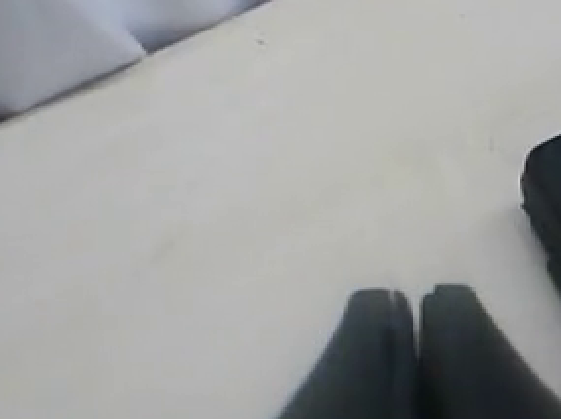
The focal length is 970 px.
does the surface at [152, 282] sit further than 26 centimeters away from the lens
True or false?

true

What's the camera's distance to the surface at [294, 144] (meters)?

0.515 meters

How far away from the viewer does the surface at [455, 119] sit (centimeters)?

49.9 centimeters

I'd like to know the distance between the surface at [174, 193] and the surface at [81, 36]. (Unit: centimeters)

9.4 centimeters

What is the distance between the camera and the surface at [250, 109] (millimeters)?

532 millimeters

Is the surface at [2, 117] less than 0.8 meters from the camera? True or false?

true

